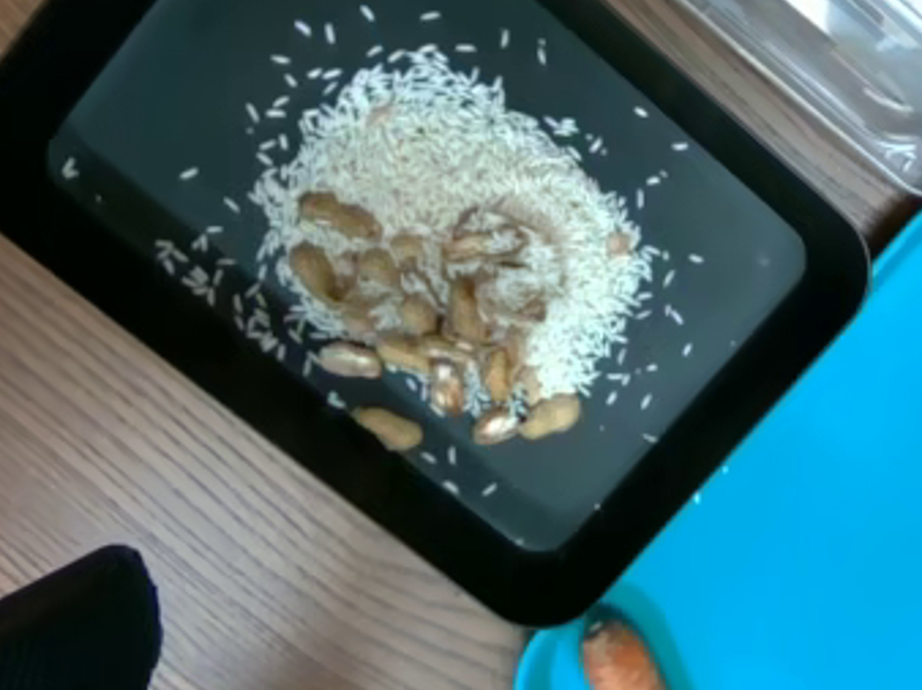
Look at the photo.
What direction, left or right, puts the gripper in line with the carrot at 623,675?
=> Right
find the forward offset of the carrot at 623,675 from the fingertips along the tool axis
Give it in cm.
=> 17.6 cm
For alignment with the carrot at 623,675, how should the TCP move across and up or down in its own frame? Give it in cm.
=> 1.7 cm right, then 22.2 cm down
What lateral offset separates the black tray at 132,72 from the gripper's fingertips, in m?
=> 0.162 m left
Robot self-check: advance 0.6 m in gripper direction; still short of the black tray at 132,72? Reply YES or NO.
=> NO
